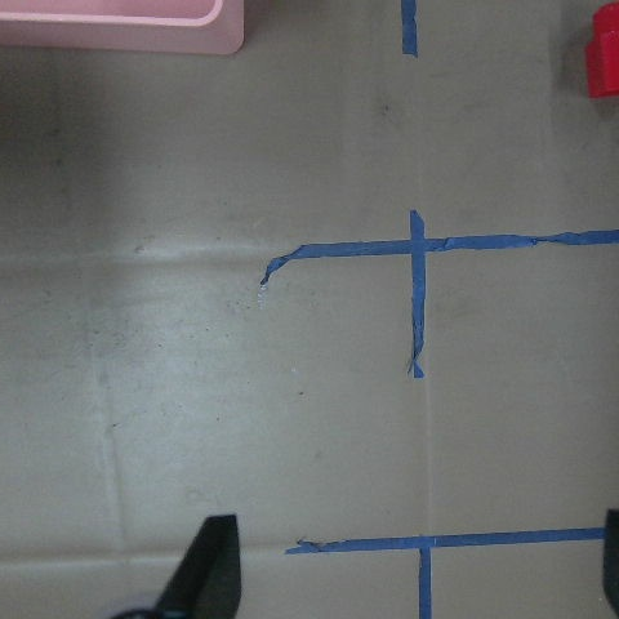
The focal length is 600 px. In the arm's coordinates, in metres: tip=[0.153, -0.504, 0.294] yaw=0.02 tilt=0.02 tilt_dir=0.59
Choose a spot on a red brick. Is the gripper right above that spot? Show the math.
Red brick: at (618, 52)
Spot straight below the gripper: (385, 345)
Error right in the image ~ 0.156 m
Error up in the image ~ 0.200 m
Image right, in the arm's axes = (cos(yaw), sin(yaw)) = (cos(0.02), sin(0.02)) = (1.000, 0.020)
Image up, in the arm's axes = (-sin(yaw), cos(yaw)) = (-0.020, 1.000)
Move = error right * image right + error up * image up = 0.156 * (1.000, 0.020) + 0.200 * (-0.020, 1.000) = (0.152, 0.203) m
Target = tip + move = (0.153, -0.504) + (0.152, 0.203) = (0.305, -0.301) m
Length of the move = sqrt(0.152**2 + 0.203**2) = 0.254 m
Lined up (within 0.02 m)? 0.254 >= 0.02, so no
